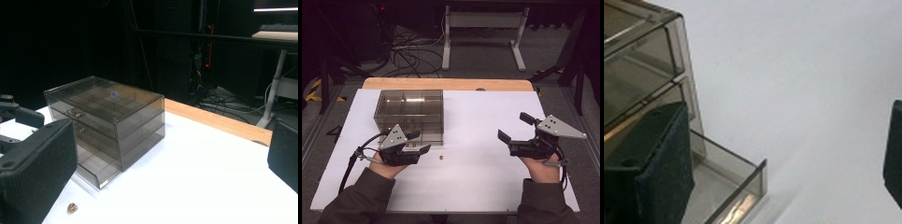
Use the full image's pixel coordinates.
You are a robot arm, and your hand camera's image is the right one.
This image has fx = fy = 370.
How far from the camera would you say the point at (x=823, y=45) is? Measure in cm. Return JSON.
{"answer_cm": 36.4}
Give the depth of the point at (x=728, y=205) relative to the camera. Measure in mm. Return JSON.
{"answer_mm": 185}
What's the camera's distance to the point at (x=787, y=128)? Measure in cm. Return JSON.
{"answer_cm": 27.3}
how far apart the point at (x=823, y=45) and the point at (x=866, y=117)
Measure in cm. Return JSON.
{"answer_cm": 11.0}
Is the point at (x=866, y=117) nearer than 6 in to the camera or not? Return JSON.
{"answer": false}
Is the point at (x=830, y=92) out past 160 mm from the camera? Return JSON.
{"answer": true}
